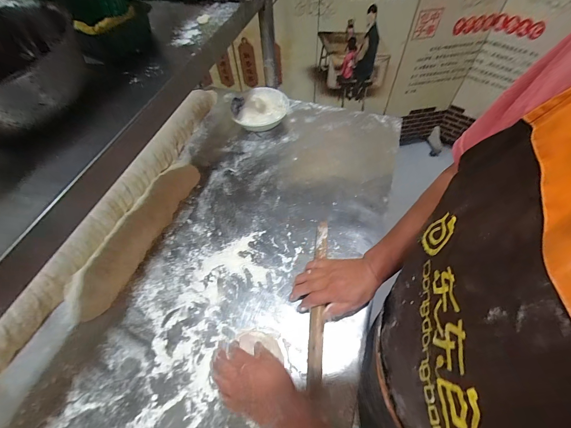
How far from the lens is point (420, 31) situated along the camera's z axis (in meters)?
1.04

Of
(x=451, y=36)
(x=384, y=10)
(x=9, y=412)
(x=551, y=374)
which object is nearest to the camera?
(x=551, y=374)

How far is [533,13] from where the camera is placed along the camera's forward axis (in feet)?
3.06

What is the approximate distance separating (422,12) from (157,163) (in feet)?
3.46

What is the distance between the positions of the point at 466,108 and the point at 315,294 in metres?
1.46

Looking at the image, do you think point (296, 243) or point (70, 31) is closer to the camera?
point (70, 31)

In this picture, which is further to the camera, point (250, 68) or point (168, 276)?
point (250, 68)

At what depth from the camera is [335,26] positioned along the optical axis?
104.3cm

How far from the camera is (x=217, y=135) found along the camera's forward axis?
0.76 meters

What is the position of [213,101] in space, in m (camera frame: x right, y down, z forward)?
(-0.211, -0.328, 0.783)

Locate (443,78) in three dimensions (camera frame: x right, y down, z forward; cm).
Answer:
(73.9, -63.5, 125.5)

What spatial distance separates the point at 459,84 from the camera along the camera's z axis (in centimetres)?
128.1

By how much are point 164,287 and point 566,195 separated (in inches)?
22.13

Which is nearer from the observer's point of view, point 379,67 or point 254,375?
point 254,375

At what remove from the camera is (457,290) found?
0.21 m

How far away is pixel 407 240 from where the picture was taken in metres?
0.42

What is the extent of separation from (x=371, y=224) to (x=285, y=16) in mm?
871

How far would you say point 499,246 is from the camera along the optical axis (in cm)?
18.5

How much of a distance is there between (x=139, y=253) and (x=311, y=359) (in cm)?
38.7

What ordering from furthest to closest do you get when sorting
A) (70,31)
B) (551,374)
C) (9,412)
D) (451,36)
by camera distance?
(451,36), (9,412), (70,31), (551,374)

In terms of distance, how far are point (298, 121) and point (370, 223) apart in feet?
1.22

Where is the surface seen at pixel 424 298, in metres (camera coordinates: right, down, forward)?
(0.133, 0.081, 0.257)

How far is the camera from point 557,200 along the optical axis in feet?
0.53
